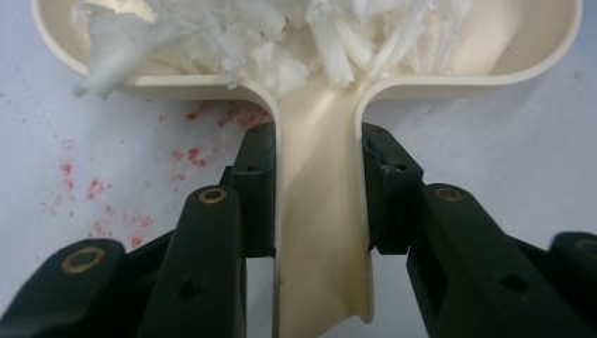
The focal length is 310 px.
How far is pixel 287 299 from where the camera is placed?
8.3cm

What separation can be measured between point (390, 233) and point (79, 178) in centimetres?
12.5

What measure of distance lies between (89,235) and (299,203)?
0.10 m

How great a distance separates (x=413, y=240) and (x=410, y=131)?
67 millimetres

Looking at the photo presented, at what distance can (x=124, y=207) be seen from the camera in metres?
0.13

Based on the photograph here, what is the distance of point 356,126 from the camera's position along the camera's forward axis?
9.0 cm

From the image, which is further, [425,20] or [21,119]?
[21,119]

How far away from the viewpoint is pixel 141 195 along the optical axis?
0.13 m

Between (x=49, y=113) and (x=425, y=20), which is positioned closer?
(x=425, y=20)

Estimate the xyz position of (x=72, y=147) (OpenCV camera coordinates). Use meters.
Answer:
(-0.094, -0.009, 0.126)

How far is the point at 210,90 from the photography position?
0.09m

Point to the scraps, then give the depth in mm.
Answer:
(282, 42), 91 mm

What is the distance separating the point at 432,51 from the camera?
0.10m

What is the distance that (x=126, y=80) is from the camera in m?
0.08

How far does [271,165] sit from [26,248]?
124 mm

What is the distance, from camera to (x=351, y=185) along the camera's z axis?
0.09m

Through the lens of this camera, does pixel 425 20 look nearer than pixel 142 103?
Yes

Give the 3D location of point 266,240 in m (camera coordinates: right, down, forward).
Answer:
(-0.008, 0.017, 0.073)
